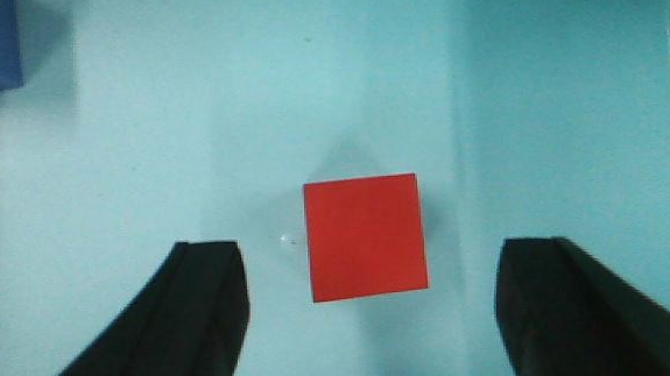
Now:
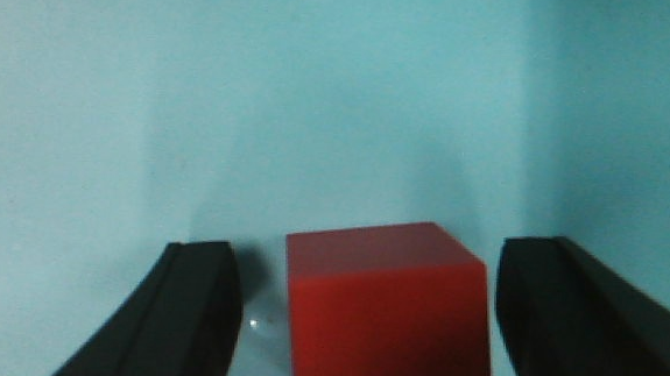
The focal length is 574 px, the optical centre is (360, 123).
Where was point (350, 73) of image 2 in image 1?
[341, 82]
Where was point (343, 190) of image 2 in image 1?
[341, 157]
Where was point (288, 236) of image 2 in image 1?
[304, 185]
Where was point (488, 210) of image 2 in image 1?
[440, 168]
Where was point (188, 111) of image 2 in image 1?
[239, 109]
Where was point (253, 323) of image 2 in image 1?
[282, 243]
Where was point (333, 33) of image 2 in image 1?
[330, 57]
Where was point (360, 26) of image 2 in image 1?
[347, 52]
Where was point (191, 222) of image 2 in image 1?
[243, 181]
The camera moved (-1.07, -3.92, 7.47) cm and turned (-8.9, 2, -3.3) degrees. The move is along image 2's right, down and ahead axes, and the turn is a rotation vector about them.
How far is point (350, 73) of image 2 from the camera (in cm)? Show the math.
Same point in image 1: (341, 82)
Lens distortion: small
With the camera's turn undone = (341, 82) rotated by (8.9, -2, 3.3) degrees = (325, -11)
Disparity in y = -11 - 73 = -84 px
Pixels from centre = -11 - 123 = -134 px
Depth = (focal length * move down - pixels from centre * move ahead) / disparity = (574 * (-3.92) - (-134) * 7.47) / (-84) = (-2250.08 - (-1000.98)) / (-84) = -1249.1 / (-84) = 14.9 cm
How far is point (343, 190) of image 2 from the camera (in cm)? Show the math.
Same point in image 1: (341, 157)
Lens distortion: small
With the camera's turn undone = (341, 157) rotated by (8.9, -2, 3.3) degrees = (321, 66)
Disparity in y = 66 - 190 = -124 px
Pixels from centre = 66 - 123 = -57 px
Depth = (focal length * move down - pixels from centre * move ahead) / disparity = (574 * (-3.92) - (-57) * 7.47) / (-124) = (-2250.08 - (-425.79)) / (-124) = -1824.29 / (-124) = 14.7 cm
